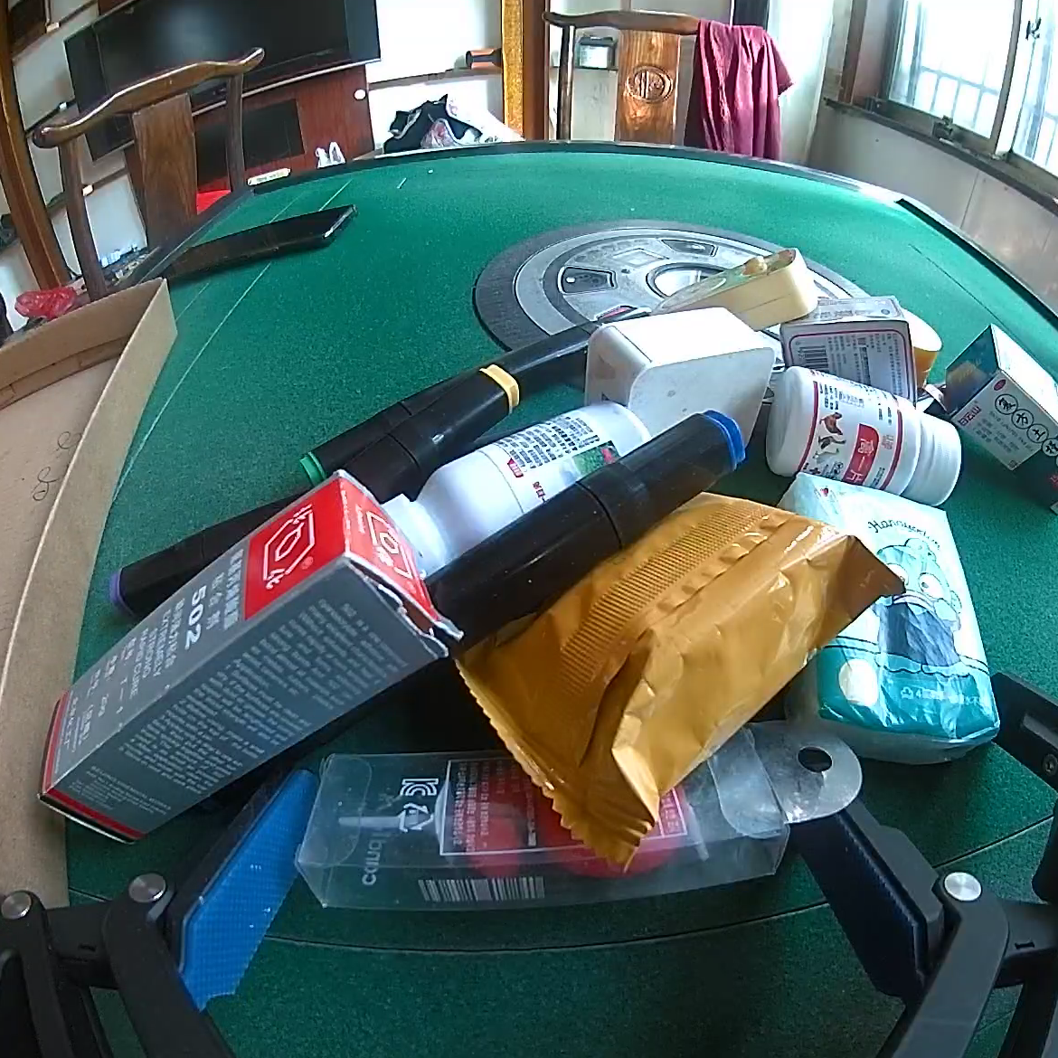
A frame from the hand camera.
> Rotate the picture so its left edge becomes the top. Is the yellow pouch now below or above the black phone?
Below.
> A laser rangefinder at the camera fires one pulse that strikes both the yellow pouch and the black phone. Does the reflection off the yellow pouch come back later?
No.
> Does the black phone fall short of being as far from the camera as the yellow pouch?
No.
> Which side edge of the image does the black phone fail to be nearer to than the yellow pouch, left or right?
Right.
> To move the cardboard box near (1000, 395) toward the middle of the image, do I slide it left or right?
Left.
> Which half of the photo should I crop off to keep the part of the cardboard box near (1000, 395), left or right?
Left.
